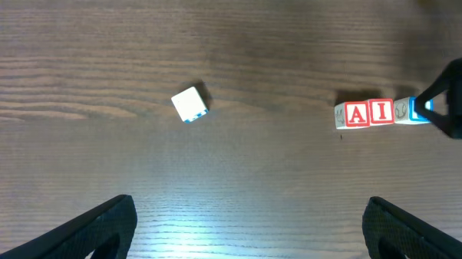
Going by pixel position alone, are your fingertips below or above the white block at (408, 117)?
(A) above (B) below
(B)
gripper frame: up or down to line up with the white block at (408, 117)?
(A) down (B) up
(A)
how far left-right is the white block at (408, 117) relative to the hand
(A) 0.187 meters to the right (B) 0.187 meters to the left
(A)
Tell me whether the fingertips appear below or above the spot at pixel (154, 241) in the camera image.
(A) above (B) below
(A)
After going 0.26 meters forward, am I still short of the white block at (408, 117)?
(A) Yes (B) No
(B)
